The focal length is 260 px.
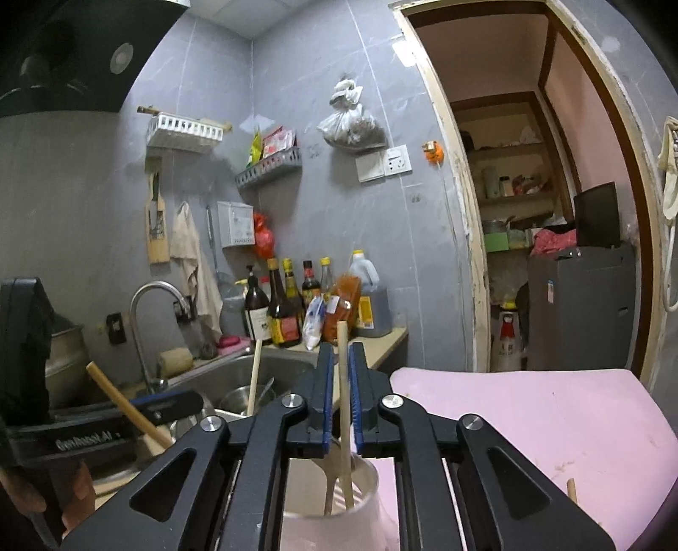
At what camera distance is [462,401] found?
327 mm

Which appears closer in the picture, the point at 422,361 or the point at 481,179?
the point at 422,361

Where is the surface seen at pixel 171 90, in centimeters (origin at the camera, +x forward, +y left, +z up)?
(62.2, 61.6, 71.8)

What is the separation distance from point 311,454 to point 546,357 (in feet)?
4.578

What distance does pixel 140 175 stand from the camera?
0.579 meters

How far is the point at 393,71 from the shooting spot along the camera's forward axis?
650mm

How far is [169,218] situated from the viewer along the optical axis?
677mm

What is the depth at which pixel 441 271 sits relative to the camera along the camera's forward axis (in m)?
0.705

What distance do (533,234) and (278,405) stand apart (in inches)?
77.10

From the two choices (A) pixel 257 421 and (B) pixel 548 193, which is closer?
(A) pixel 257 421

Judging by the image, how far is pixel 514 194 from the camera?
1.514 m

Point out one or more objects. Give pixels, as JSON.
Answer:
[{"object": "wooden chopstick", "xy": [344, 403]}, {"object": "holder", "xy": [377, 509]}, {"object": "thicker wooden stick", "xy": [123, 407]}]

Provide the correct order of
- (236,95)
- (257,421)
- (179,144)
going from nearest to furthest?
(257,421) → (179,144) → (236,95)

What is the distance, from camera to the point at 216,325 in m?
0.733

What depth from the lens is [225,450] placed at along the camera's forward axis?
0.061 m

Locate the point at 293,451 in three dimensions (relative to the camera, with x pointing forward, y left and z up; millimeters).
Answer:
(68, 13, -52)

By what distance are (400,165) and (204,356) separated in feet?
2.745

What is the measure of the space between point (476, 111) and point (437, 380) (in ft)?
7.035
